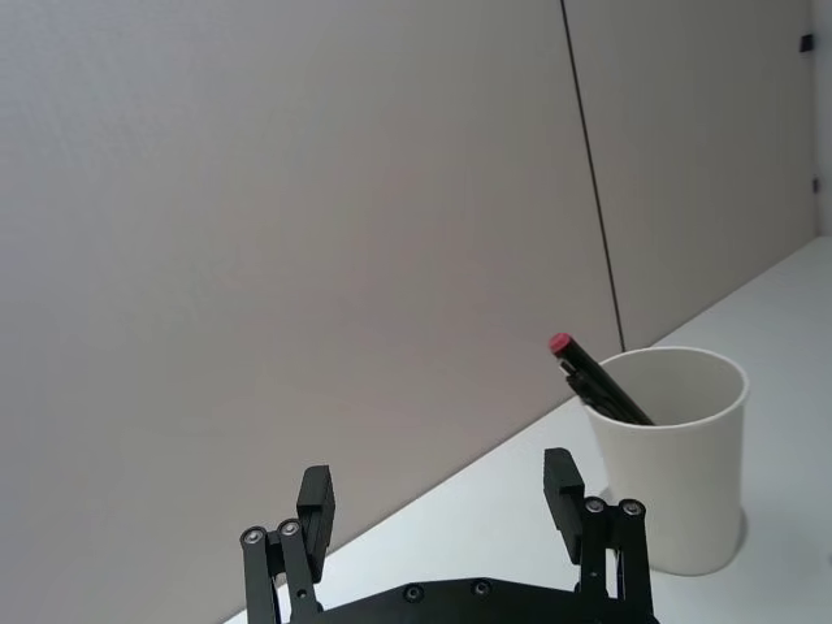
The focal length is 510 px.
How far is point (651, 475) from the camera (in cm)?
27.6
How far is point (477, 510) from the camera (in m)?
0.401
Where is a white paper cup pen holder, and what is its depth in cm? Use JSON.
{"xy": [676, 456], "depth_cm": 26.3}
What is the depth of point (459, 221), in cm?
41.7
